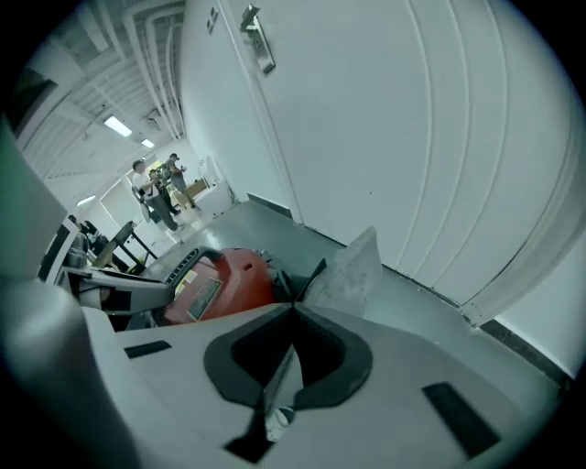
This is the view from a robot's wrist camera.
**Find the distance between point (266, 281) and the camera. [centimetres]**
Relative to the camera, point (266, 281) sits at a depth of 17 centimetres.

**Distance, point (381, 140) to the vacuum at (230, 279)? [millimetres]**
Point (381, 140) and the vacuum at (230, 279) sit about 433 millimetres from each other.

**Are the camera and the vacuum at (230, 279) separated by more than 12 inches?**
No

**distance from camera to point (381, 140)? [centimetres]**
Point (381, 140) sits 27 centimetres from the camera.

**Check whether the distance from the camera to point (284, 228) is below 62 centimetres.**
No

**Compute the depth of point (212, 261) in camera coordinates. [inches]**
Point (212, 261) sits 8 inches from the camera.

